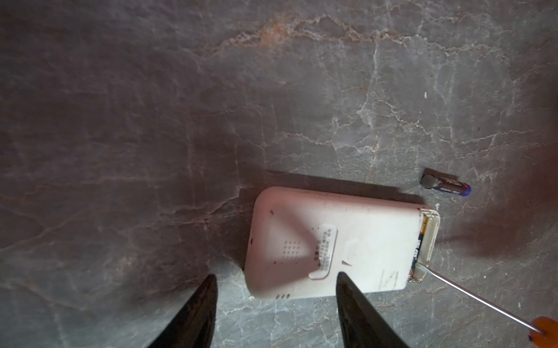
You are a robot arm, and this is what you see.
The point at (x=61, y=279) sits 8.2 cm from the camera.
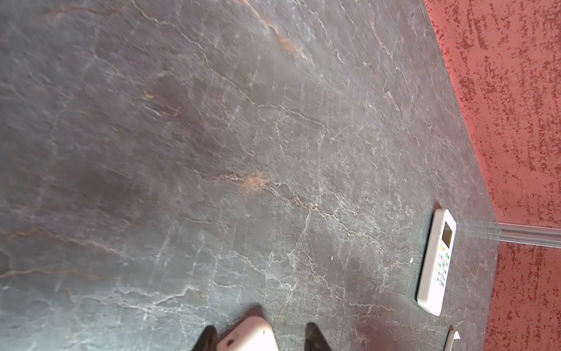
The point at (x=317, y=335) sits 8.6 cm from the camera.
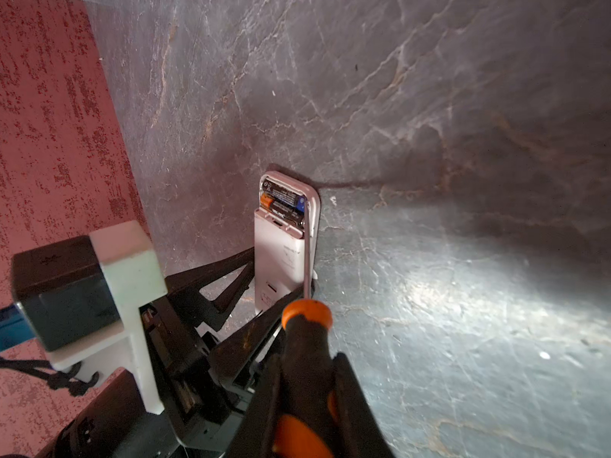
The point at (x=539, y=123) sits 8.5 cm from the camera.
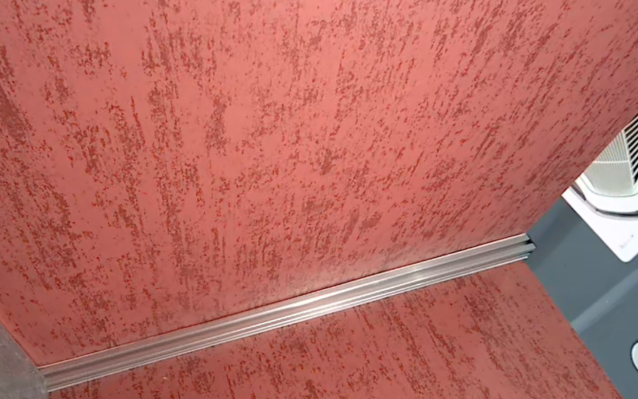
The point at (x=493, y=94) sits 66.2 cm from the camera.
